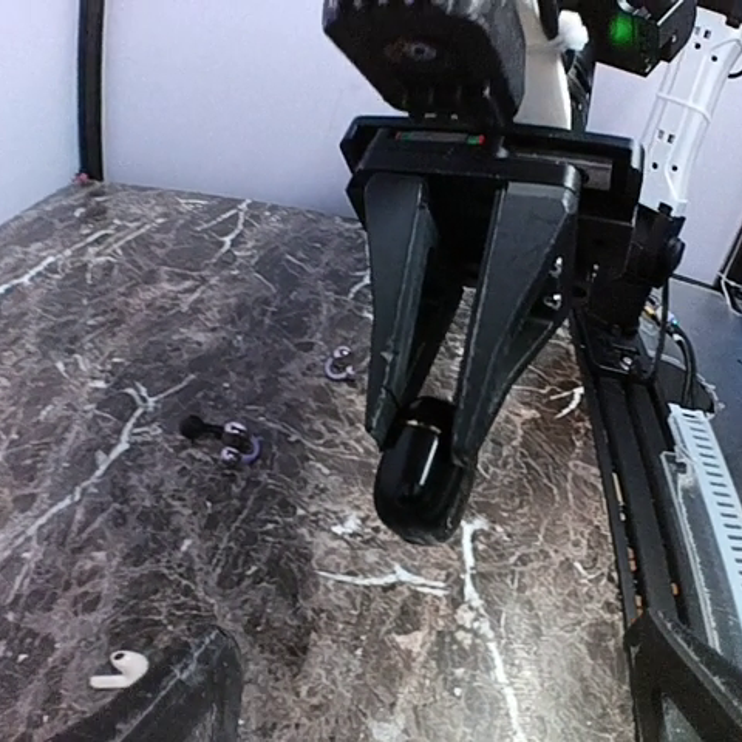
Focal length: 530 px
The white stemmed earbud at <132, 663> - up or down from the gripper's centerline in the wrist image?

Down

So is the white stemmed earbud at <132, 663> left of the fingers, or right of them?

Left

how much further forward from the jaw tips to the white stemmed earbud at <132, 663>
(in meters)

0.060 metres

